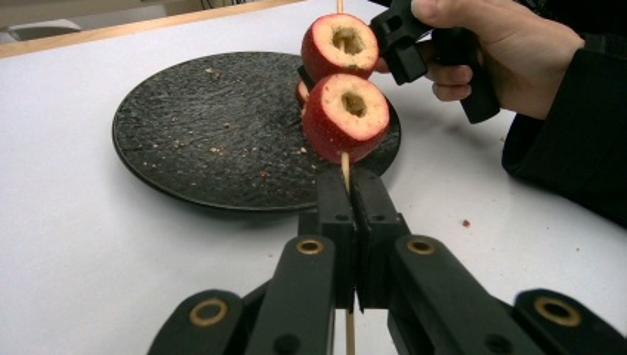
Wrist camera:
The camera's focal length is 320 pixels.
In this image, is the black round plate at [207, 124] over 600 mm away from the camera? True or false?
False.
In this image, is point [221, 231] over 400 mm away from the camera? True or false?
False.
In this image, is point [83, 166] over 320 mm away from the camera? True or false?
False.
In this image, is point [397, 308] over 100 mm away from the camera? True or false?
False.
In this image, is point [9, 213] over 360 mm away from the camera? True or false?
False.
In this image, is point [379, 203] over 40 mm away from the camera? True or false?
True.
